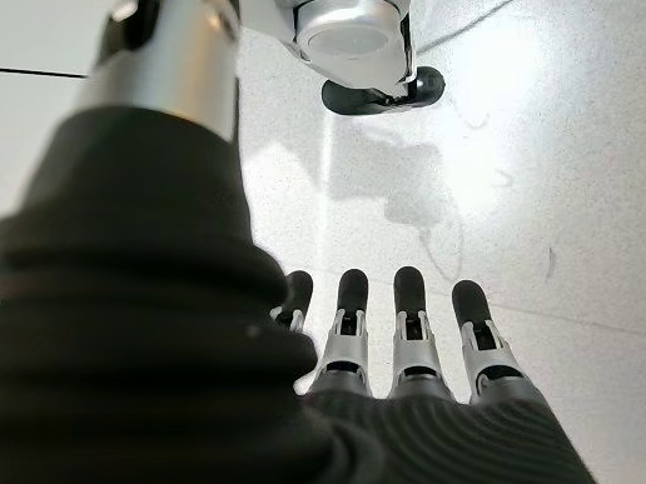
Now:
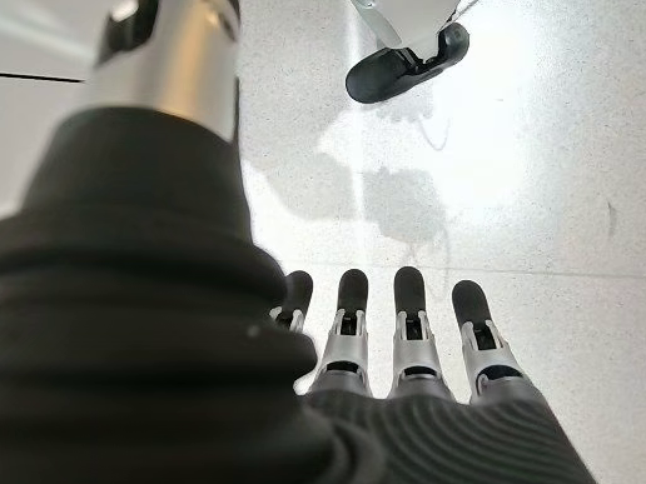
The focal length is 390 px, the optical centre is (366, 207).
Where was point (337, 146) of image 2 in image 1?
[308, 155]
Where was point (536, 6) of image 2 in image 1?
[509, 55]
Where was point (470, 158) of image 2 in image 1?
[430, 186]
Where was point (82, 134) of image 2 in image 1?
on the gripper
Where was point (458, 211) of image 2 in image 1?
[413, 234]
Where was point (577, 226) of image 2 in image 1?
[519, 265]
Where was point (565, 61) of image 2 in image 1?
[528, 111]
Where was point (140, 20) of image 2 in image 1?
on the gripper
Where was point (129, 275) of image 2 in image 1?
on the gripper
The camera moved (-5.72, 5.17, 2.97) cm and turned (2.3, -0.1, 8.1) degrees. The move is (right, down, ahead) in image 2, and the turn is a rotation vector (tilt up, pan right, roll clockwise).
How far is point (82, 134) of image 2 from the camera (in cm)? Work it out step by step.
Match in image 1: it moves with the camera, so can't triangulate
Depth ≈ 6.5 cm
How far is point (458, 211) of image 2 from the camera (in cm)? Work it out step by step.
Match in image 1: (413, 234)
Lens distortion: small
Without the rotation = (413, 234) rotated by (-2.3, 0.1, -8.1) degrees = (418, 243)
Disparity in x = 418 - 458 = -40 px
Pixels from centre = 418 - 366 = 52 px
Depth = (focal length · move right - pixels from centre · move ahead) / disparity = (390 · (-5.72) - 52 · 2.97) / (-40) = (-2230.8 - 154.44) / (-40) = -2385.24 / (-40) = 59.6 cm
